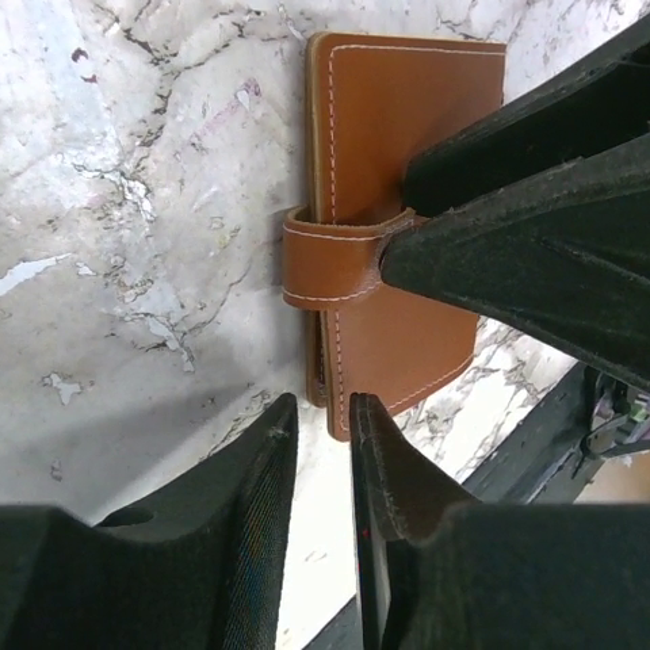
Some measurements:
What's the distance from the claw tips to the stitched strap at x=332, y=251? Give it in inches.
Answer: It measures 1.5 inches.
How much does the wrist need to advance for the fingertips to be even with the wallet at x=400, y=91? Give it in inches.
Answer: Around 2.4 inches forward.
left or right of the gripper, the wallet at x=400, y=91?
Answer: Pretty sure it's right.
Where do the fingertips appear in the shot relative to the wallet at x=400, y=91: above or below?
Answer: The fingertips appear below the wallet at x=400, y=91 in the shot.
